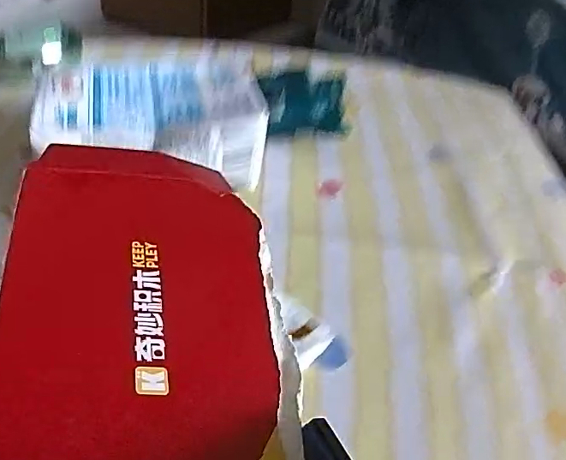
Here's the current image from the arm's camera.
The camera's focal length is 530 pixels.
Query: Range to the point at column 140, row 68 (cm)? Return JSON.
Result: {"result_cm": 25.4}
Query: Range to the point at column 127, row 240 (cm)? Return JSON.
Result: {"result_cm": 13.7}
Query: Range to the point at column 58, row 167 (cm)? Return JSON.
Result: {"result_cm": 15.3}
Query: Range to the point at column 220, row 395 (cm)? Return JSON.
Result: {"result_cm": 10.9}
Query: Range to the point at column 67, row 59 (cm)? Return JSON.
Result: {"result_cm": 32.6}
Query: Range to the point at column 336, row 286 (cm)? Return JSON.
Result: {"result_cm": 20.8}
